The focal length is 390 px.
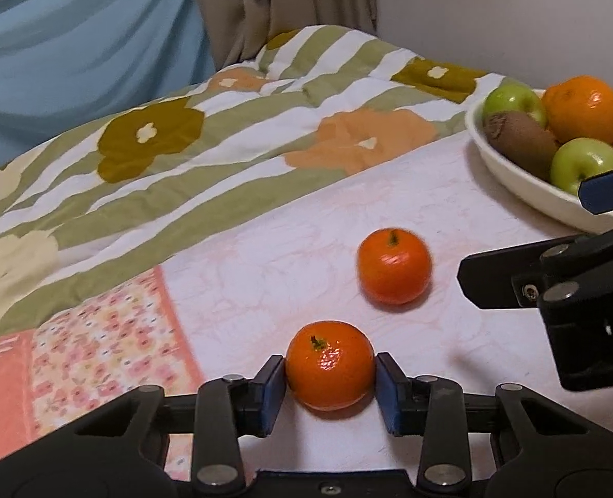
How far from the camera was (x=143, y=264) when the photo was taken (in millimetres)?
543

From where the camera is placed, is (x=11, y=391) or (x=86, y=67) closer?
(x=11, y=391)

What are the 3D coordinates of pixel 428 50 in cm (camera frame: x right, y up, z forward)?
(41.3, 70.5, 118.2)

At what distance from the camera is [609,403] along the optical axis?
125 mm

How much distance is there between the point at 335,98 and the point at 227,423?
2.566ft

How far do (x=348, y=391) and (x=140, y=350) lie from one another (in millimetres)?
121

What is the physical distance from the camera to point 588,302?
0.191ft

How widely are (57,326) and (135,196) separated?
1.532 feet

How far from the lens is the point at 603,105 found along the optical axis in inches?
7.48

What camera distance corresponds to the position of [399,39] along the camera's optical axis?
126.5 centimetres

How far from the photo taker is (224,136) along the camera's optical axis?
71.4 centimetres

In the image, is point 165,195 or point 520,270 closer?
point 520,270

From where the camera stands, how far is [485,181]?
0.836 ft

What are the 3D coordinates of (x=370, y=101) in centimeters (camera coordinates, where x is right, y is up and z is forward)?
(12.8, 30.6, 75.0)

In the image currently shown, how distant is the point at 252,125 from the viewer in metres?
0.720

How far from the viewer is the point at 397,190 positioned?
0.259m

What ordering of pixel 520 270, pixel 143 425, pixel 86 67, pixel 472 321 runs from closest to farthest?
pixel 143 425, pixel 520 270, pixel 472 321, pixel 86 67

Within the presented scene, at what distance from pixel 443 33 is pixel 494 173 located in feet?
3.705

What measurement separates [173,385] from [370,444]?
0.322ft

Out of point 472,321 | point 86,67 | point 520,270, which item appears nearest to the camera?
point 520,270

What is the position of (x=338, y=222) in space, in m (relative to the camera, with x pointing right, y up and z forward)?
(0.020, 0.017, 0.243)

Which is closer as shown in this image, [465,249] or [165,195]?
[465,249]

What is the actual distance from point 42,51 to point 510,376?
1.441m
